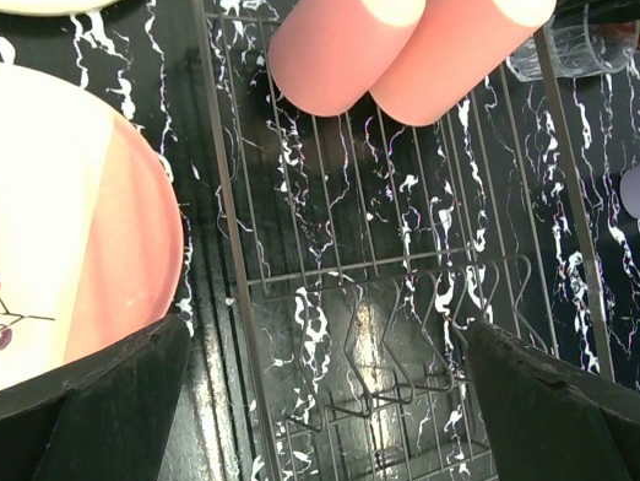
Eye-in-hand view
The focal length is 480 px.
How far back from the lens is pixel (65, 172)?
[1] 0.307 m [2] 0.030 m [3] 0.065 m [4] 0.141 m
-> [1]
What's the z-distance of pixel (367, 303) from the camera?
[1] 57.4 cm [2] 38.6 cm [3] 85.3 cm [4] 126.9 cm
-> [2]
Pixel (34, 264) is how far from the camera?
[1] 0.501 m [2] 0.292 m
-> [2]
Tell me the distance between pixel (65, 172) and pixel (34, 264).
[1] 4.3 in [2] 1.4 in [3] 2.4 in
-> [3]
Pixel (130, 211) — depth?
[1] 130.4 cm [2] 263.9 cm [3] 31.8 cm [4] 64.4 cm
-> [3]
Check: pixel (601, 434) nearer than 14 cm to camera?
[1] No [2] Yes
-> [2]
